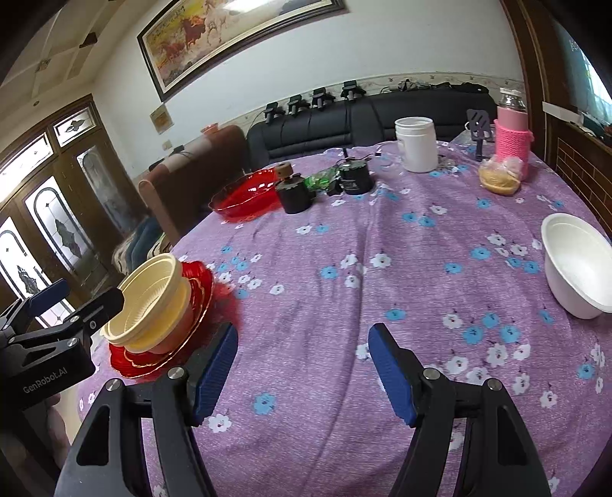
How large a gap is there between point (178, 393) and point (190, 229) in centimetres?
153.9

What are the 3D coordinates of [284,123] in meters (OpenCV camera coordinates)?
(-0.121, -0.970, 1.417)

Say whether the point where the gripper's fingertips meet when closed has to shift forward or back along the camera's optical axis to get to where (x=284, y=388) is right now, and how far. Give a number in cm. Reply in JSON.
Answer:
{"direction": "forward", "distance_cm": 6.9}

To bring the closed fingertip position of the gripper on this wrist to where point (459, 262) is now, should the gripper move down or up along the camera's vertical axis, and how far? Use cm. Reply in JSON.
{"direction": "up", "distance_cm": 3.8}

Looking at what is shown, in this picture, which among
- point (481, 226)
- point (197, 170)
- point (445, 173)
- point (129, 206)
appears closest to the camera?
point (481, 226)

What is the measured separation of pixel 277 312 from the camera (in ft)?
0.891

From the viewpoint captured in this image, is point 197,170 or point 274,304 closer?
point 274,304

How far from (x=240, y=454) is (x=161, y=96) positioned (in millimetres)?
2759

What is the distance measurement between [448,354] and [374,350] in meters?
0.121

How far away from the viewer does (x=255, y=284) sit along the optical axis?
32.3 cm

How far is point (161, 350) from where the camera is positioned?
228mm

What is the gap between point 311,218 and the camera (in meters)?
0.398

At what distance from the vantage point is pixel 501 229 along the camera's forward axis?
0.239 m

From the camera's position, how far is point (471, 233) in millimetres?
257

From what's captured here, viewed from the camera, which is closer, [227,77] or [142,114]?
[227,77]

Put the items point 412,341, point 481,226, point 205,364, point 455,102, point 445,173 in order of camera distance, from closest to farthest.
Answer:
1. point 205,364
2. point 412,341
3. point 481,226
4. point 445,173
5. point 455,102

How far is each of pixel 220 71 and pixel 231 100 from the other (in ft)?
1.003

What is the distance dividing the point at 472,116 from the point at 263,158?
1.472m

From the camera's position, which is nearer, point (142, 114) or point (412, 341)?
point (412, 341)

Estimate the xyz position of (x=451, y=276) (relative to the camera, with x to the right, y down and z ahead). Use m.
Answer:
(0.167, 0.014, 0.225)

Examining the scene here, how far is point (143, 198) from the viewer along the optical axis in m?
1.204

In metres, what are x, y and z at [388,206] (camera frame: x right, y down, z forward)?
(0.137, -0.091, 0.348)

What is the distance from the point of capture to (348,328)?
8.92 inches

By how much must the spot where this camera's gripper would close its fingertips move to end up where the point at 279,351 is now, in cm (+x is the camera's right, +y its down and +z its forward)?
(-2.5, 5.4, 10.2)

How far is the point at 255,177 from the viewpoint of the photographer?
591 mm

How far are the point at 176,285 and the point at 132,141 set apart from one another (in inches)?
128.14

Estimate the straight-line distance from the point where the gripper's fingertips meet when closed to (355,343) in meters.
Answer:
0.104
